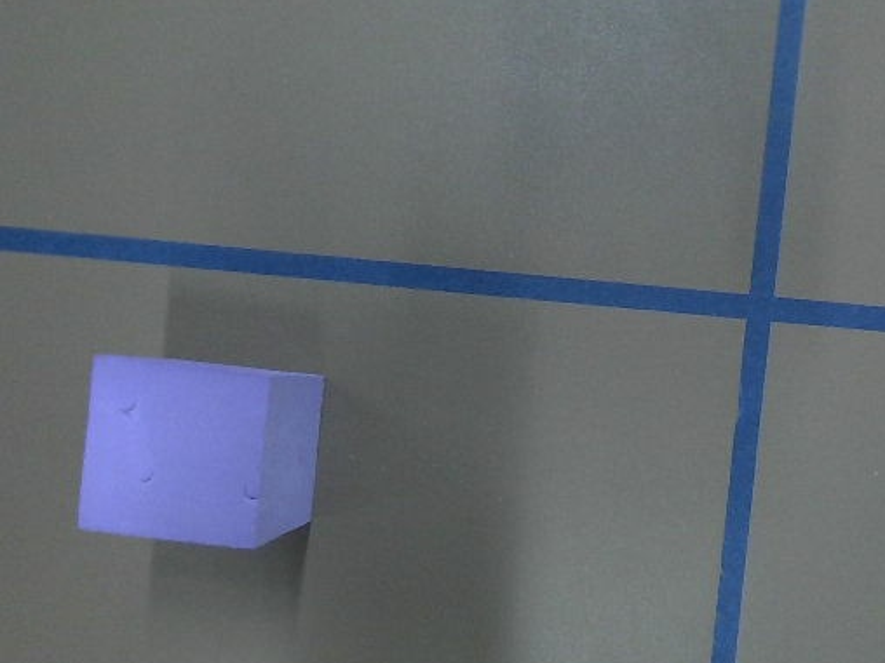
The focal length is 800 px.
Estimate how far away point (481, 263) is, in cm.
32.6
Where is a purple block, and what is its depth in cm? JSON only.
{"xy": [199, 449], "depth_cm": 27.0}
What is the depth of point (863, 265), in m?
0.323
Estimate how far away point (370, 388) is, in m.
0.328
